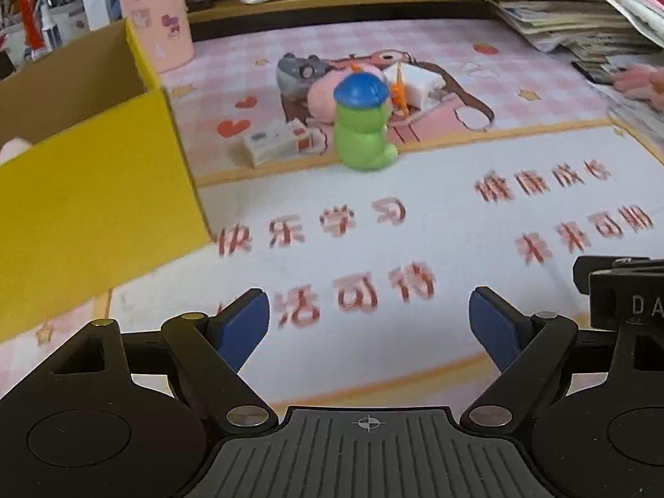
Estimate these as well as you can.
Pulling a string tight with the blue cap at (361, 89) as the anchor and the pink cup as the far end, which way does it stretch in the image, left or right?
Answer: left
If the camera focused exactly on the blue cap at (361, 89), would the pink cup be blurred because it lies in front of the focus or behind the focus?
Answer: behind the focus
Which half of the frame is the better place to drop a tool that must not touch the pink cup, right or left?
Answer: right
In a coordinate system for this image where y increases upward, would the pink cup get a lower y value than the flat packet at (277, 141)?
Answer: no
